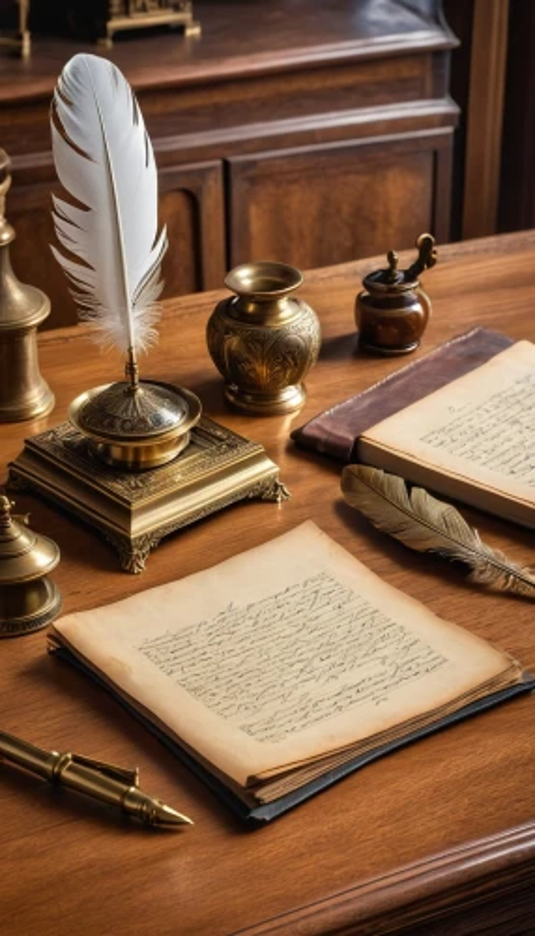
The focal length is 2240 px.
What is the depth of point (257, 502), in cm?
155.4
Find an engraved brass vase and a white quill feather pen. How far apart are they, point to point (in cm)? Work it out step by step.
Engraved brass vase: pixel (264, 339), depth ≈ 160.6 cm
White quill feather pen: pixel (107, 204), depth ≈ 154.2 cm
Gap across the image ≈ 14.0 cm
Depth gap = 160.6 - 154.2 = 6.4 cm
Straight-line distance = sqrt(gap across the image^2 + depth gap^2) = sqrt(14.0^2 + 6.4^2) = 15.4 cm
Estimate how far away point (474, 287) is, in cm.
186.3
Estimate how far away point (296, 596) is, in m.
1.432
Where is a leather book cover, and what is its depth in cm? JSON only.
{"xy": [397, 392], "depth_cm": 166.9}
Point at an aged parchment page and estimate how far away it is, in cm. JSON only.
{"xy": [279, 654], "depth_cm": 137.8}
